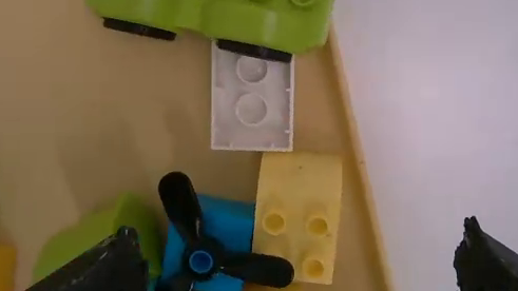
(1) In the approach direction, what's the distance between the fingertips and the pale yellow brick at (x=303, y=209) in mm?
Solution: 52mm
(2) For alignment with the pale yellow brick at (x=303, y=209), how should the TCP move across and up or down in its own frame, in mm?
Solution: 3mm right, then 32mm down
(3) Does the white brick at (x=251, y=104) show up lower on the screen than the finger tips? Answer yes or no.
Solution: no
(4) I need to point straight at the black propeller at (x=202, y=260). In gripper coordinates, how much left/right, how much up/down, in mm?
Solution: 35mm left, then 46mm down
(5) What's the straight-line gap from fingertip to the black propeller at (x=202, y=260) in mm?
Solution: 70mm
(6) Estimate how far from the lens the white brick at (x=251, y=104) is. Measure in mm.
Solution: 164mm
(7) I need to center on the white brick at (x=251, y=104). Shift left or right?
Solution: left
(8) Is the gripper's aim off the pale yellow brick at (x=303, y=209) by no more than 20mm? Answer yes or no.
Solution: no
